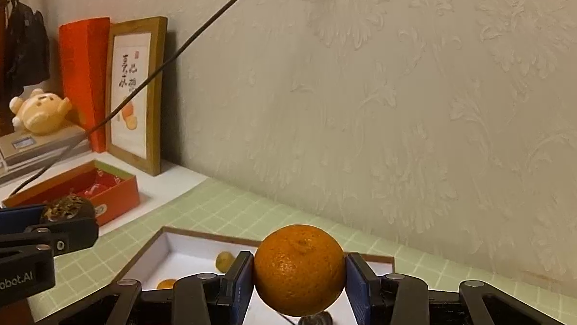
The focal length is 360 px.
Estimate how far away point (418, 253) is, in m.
0.520
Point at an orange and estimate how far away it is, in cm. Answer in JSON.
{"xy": [299, 270], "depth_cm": 12.7}
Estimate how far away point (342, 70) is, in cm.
53.4
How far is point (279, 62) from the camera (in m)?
0.593
